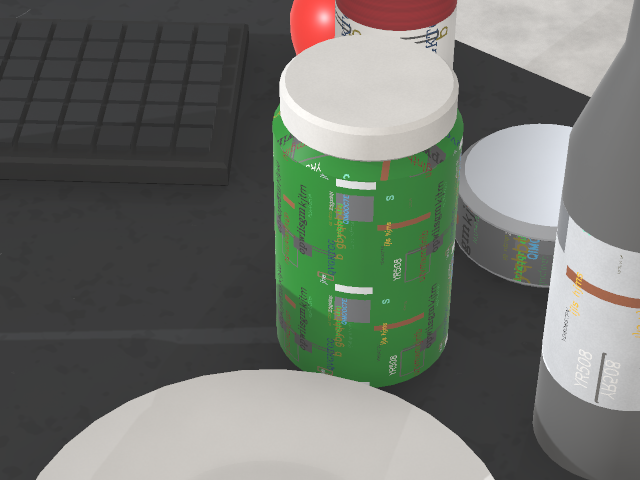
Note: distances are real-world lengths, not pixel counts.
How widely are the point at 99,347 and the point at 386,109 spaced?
177 mm

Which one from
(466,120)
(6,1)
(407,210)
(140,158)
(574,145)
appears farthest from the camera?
(6,1)

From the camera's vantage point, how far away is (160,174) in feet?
2.389

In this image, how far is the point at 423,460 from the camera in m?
0.581

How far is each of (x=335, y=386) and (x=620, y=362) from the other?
0.119 metres

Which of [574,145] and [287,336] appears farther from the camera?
[287,336]

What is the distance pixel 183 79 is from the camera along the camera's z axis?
2.550 feet

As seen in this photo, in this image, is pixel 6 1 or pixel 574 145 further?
pixel 6 1

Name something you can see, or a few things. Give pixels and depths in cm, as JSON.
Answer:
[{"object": "jar", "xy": [365, 207], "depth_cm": 56.0}]

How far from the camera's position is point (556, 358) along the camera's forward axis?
22.40 inches

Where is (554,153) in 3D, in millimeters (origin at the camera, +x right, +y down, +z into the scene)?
(107, -39, 695)

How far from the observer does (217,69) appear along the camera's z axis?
782mm

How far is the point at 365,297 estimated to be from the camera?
1.929 ft

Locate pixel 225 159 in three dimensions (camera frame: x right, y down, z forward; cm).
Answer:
(-4.5, -3.8, 72.8)

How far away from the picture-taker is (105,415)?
1.952 ft

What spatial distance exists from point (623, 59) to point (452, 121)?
8.4 cm

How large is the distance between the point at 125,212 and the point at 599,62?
52.37 inches

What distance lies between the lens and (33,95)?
763mm
